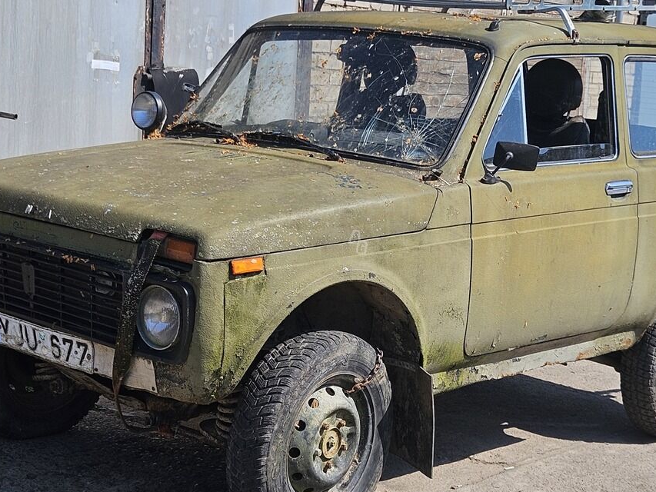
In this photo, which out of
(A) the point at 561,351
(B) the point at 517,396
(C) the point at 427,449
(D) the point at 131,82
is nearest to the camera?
(C) the point at 427,449

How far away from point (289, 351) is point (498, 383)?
3004 millimetres

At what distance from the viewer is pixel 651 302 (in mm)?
5572

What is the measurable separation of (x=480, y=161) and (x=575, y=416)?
2.15m

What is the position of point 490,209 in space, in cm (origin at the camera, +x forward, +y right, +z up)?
(466, 64, 15)

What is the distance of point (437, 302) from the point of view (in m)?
4.48

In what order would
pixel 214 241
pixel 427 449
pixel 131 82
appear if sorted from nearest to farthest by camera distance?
pixel 214 241
pixel 427 449
pixel 131 82

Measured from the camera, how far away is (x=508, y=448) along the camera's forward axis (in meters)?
5.62

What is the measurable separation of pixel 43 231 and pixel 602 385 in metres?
3.91

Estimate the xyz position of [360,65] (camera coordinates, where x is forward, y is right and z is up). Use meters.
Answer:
(5.05, 0.14, 0.77)

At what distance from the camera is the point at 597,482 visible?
5.19 metres

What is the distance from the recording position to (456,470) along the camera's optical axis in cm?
525

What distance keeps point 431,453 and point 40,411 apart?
1.76 m

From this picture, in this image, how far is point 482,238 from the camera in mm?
4634

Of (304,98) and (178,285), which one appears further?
(304,98)

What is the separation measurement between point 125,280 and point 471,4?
2550mm

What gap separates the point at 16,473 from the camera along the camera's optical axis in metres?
4.76

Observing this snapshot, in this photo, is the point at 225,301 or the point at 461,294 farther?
the point at 461,294

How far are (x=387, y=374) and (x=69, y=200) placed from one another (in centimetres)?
134

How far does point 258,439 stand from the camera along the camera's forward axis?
3959mm

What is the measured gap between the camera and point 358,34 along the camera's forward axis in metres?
5.16

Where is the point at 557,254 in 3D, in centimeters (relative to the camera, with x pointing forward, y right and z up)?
(498, 97, -3)

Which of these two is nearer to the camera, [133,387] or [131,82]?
[133,387]
